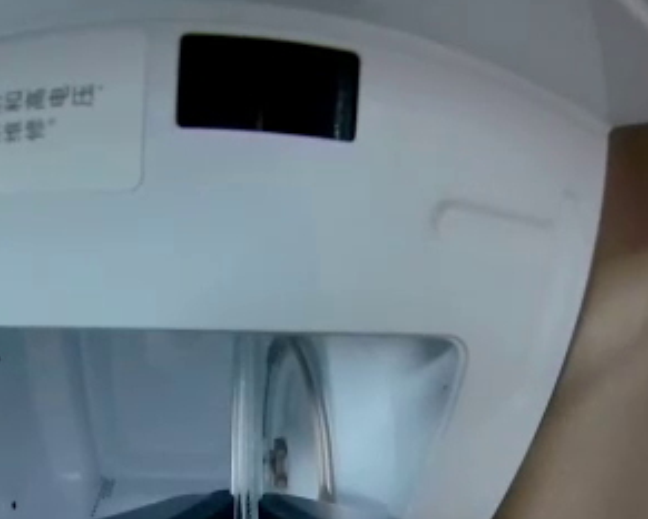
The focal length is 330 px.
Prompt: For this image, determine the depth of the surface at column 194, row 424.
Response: 12.0 in

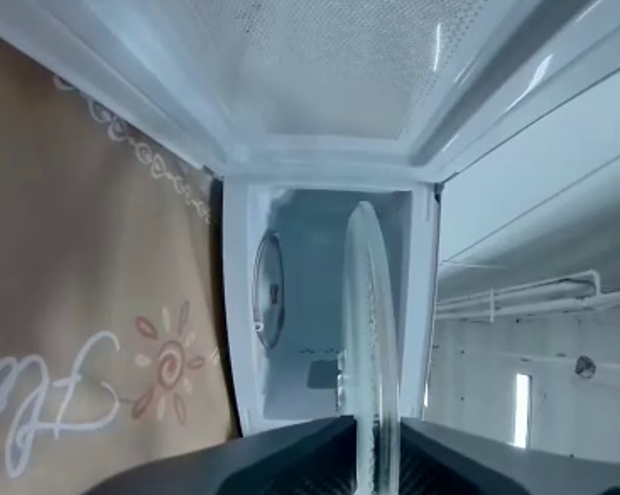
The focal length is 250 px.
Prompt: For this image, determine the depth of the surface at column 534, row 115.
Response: 4.0 in

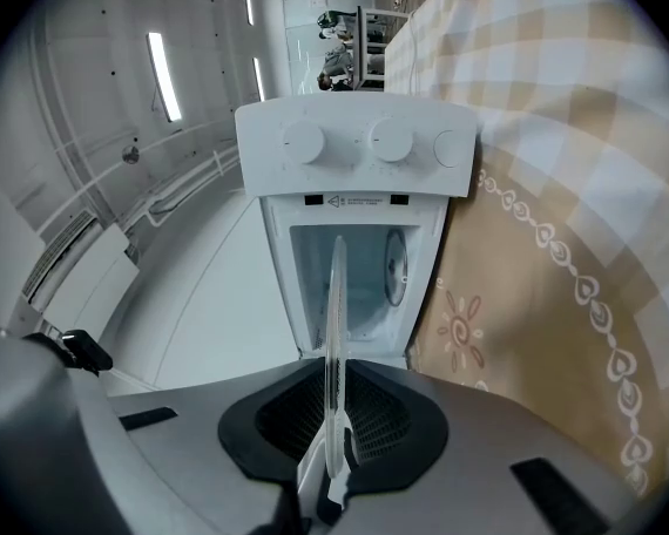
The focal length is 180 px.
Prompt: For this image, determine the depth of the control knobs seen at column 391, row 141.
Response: 5.0 in

